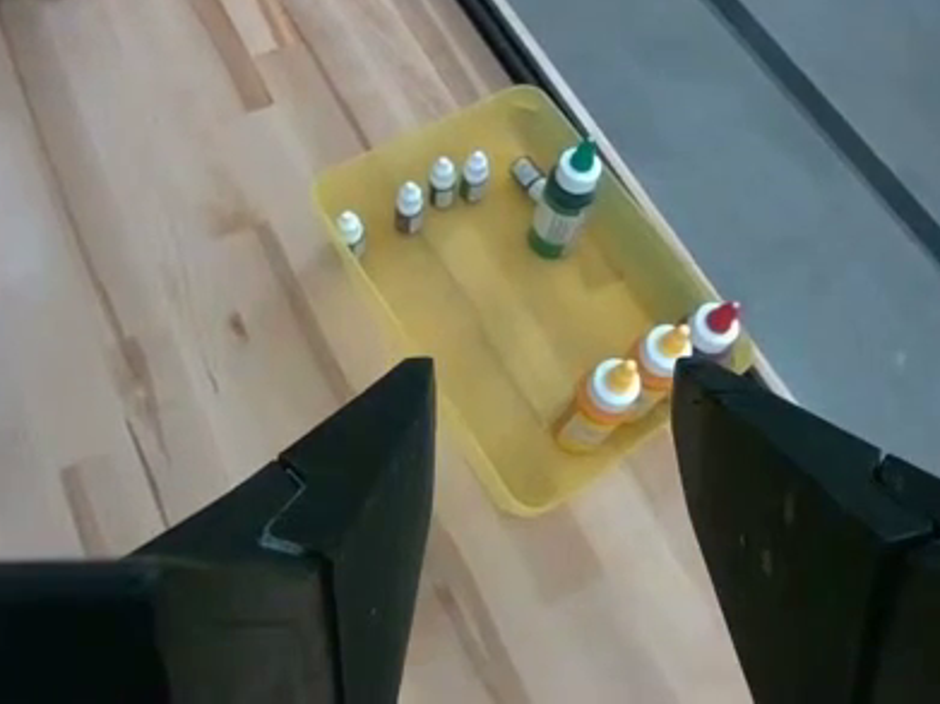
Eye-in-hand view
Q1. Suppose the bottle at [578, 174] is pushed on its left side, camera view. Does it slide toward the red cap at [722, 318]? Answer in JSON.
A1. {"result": "yes"}

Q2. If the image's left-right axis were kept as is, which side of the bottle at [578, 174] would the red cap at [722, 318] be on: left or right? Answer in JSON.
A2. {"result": "right"}

